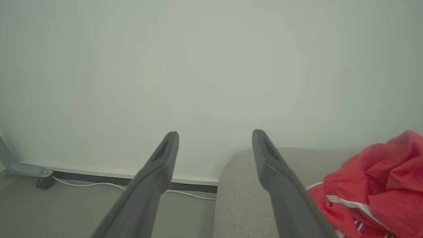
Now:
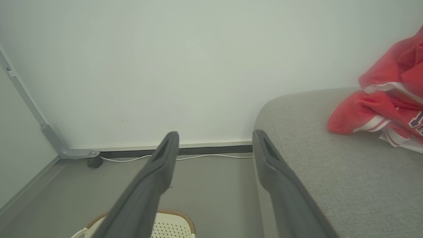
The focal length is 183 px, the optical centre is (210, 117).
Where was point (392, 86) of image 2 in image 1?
[357, 206]
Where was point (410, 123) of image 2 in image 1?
out of view
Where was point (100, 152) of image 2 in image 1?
[53, 172]
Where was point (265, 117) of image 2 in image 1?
[229, 175]
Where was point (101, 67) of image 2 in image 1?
[64, 85]
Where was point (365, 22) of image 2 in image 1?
[345, 85]
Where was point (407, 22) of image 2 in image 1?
[386, 90]
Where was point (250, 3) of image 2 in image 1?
[231, 48]
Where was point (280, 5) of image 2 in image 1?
[262, 55]
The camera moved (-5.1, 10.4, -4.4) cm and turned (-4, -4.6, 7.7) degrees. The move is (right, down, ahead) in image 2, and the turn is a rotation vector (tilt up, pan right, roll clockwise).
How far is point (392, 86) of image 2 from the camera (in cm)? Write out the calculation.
Same point in image 1: (357, 206)
Lens distortion: too large to triangulate
Depth by eye ≈ 23.1 cm
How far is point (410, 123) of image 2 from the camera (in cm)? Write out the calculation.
Same point in image 1: out of view, so can't triangulate
Depth by eye ≈ 23.2 cm
